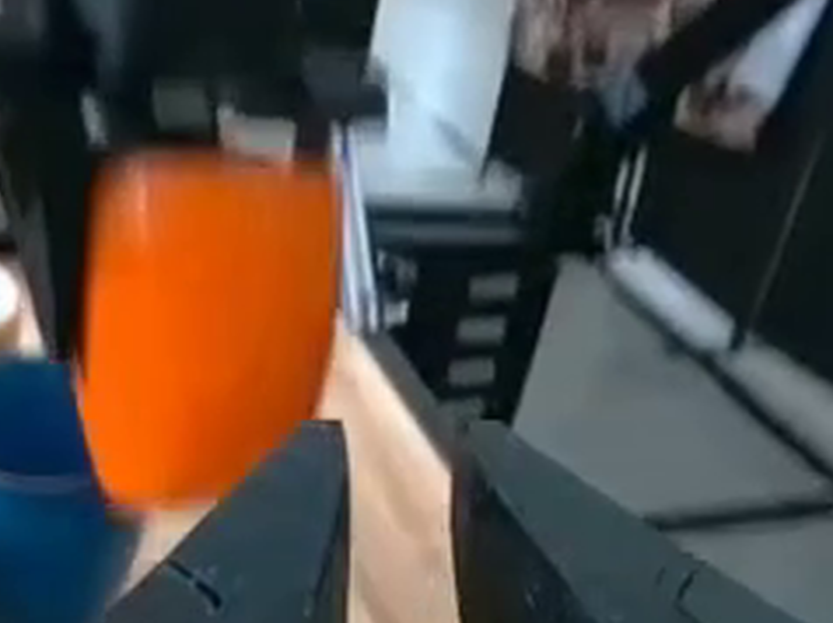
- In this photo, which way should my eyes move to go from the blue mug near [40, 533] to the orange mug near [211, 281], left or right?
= right
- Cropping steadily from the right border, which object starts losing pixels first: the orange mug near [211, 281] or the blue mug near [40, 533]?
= the orange mug
